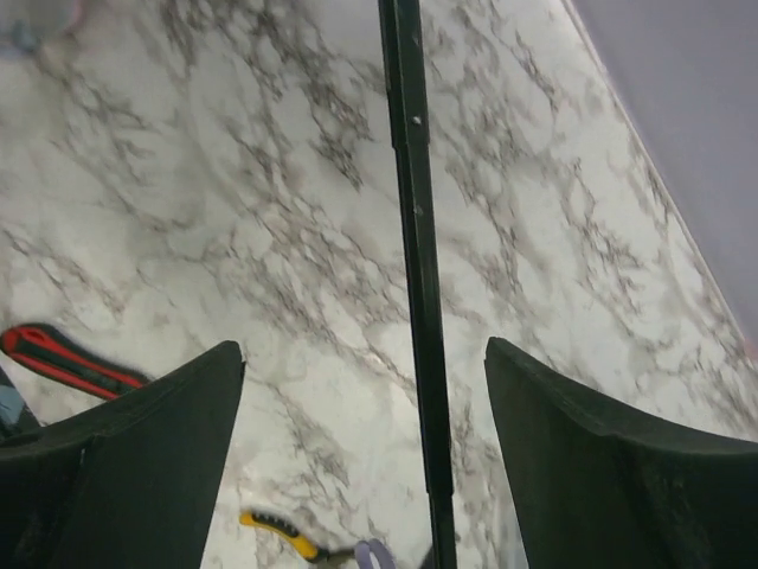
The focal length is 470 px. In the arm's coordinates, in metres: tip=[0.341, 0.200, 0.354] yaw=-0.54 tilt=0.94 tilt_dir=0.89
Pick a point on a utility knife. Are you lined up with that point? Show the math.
Utility knife: pixel (59, 362)
Going straight down, the gripper lands at: (313, 324)
Error right in the image ≈ -0.232 m
Error up in the image ≈ -0.031 m
Image right, in the arm's axes = (cos(yaw), sin(yaw)) = (cos(-0.54), sin(-0.54)) = (0.858, -0.514)
Image up, in the arm's axes = (-sin(yaw), cos(yaw)) = (0.514, 0.858)
Move = error right * image right + error up * image up = -0.232 * (0.858, -0.514) + (-0.031) * (0.514, 0.858) = (-0.215, 0.093) m
New position = tip + move = (0.341, 0.200) + (-0.215, 0.093) = (0.126, 0.293) m
Distance to move = sqrt((-0.215)^2 + 0.093^2) = 0.234 m
Lined up (within 0.02 m)? 0.234 >= 0.02, so no
